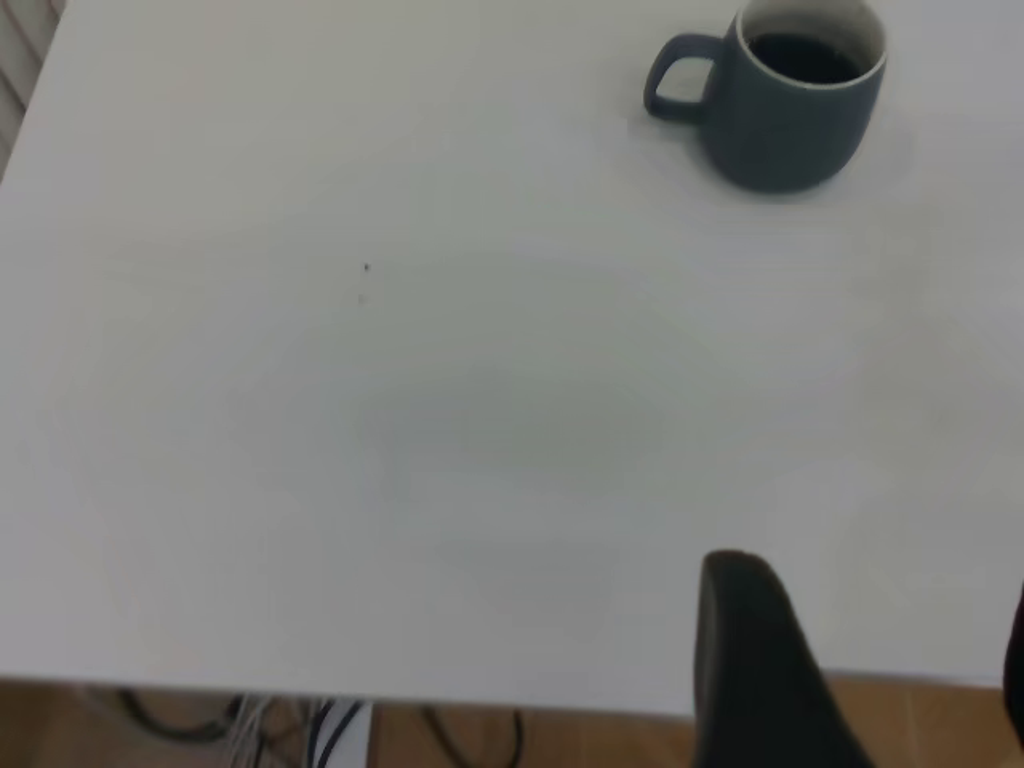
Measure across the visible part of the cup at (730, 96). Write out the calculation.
Physical span ≈ 13.2 cm
Edges: (644, 96), (876, 96)
Span in pixels = 876 - 644 = 232 px
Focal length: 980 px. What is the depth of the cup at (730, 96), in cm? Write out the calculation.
Depth = focal length · physical span / span in pixels = 980 · 13.2 / 232 = 55.8 cm
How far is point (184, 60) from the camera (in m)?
0.614
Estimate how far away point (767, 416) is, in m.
0.510
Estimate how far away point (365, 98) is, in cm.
60.2
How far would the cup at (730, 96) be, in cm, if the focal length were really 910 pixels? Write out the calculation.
Depth = focal length · physical span / span in pixels = 910 · 13.2 / 232 = 51.8 cm
